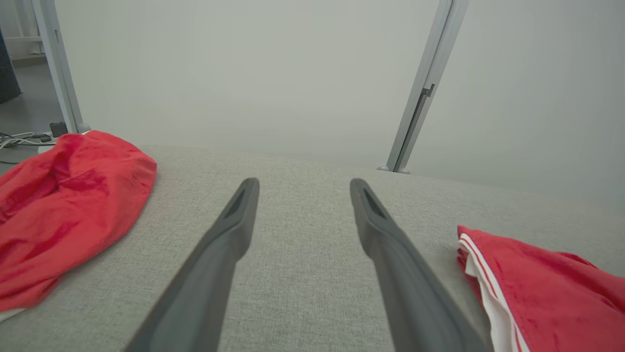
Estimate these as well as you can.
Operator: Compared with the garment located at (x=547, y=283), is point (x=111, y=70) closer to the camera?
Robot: no
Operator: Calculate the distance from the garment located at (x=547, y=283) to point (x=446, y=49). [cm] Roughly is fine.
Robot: approx. 59 cm
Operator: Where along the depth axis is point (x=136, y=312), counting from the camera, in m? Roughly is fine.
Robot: approx. 0.18 m
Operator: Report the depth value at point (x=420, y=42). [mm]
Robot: approx. 599 mm
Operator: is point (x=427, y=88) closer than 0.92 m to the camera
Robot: yes
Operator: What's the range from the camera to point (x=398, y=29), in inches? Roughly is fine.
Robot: approx. 23 in
